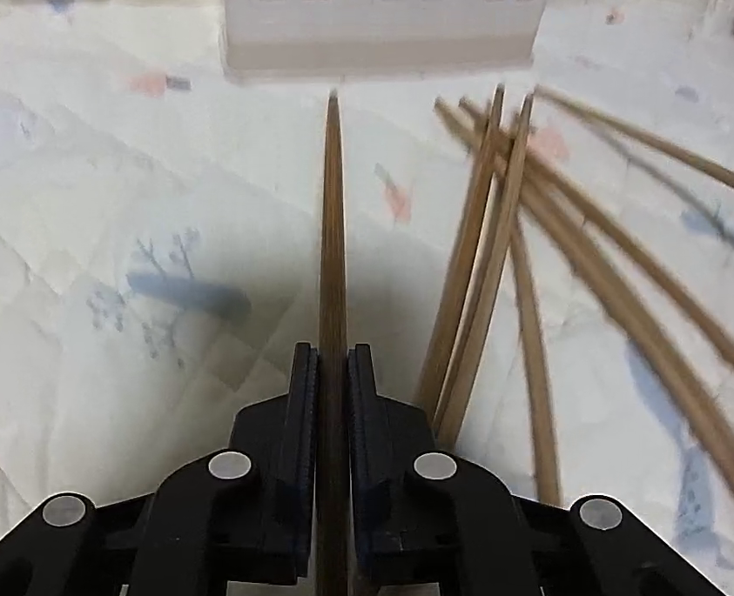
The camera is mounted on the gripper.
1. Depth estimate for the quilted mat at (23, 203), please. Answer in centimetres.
19.5cm.
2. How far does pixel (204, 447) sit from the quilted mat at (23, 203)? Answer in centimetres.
13.6cm.
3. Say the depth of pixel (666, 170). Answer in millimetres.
261mm.
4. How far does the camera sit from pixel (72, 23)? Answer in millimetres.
255mm.
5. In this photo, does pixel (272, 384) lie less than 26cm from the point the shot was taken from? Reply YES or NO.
YES.
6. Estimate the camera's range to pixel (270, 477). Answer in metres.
0.081m.
